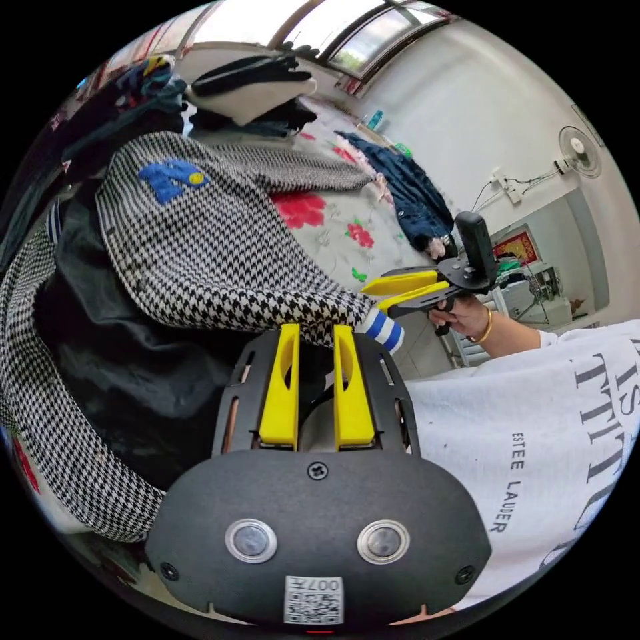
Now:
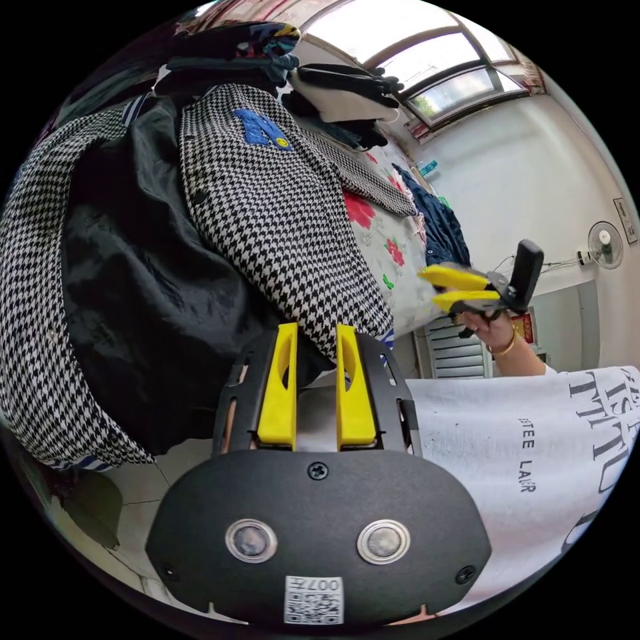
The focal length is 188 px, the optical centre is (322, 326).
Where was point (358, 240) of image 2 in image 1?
[310, 247]
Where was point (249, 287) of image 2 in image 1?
[216, 361]
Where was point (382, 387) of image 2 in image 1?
on the gripper
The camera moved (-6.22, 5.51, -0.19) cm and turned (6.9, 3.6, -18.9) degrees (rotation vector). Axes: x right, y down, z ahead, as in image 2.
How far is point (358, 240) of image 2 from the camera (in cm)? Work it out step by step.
Same point in image 1: (310, 247)
Lens distortion: small
With the camera's turn undone = (310, 247) rotated by (-6.9, -3.6, 18.9) degrees = (321, 270)
Parallax in x = 321 - 358 = -37 px
Pixels from centre = 321 - 322 = -1 px
Depth = (focal length * move right - pixels from centre * move ahead) / parallax = (188 * (-6.22) - (-1) * (-0.19)) / (-37) = (-1169.36 - 0.19) / (-37) = -1169.55 / (-37) = 31.6 cm
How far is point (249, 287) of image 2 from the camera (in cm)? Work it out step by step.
Same point in image 1: (216, 361)
Lens distortion: too large to triangulate
Depth by eye ≈ 17.1 cm
